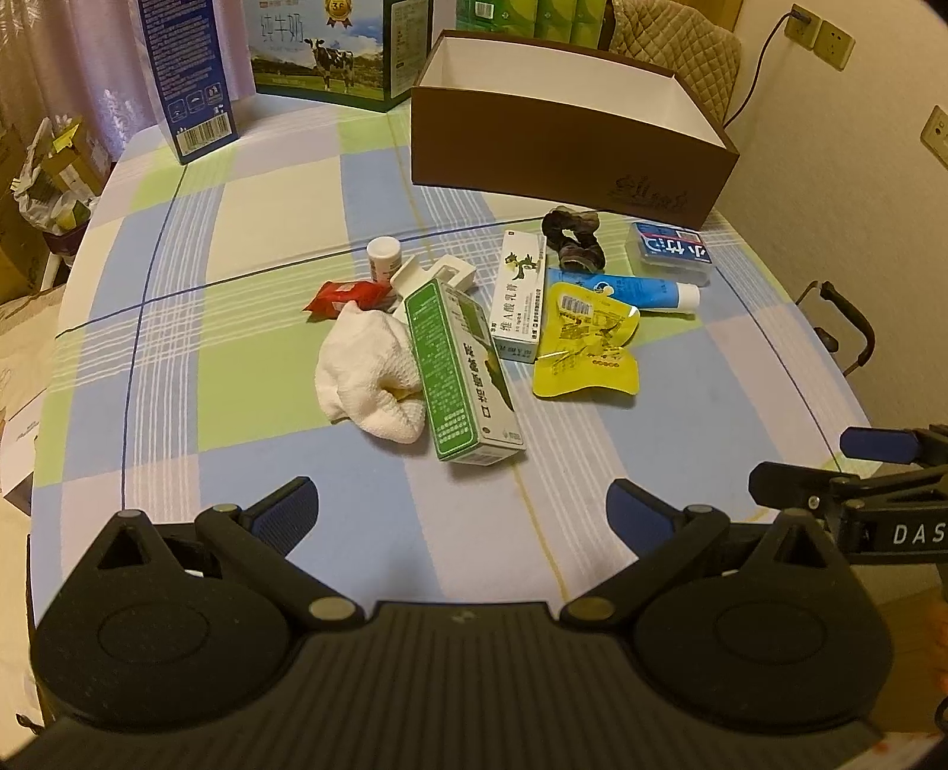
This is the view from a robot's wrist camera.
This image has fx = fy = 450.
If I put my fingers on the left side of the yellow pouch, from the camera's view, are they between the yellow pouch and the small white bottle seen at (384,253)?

yes

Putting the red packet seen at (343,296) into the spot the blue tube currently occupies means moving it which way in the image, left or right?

right

